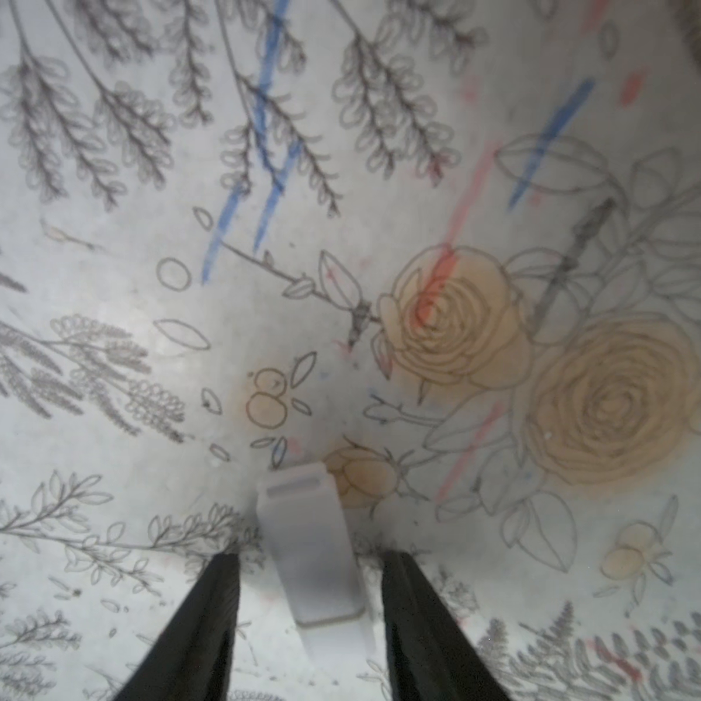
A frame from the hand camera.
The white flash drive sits 0.2 inches from the gripper's fingertips.
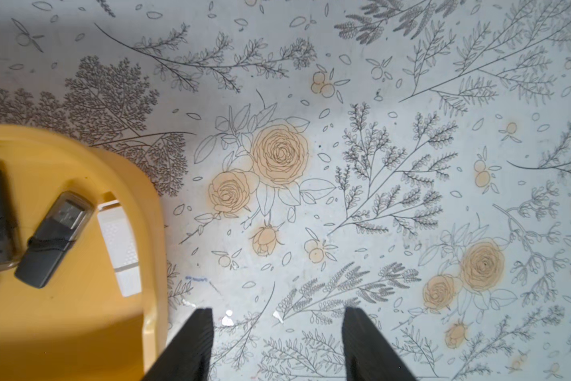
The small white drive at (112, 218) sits 4.7 inches from the gripper's fingertips.
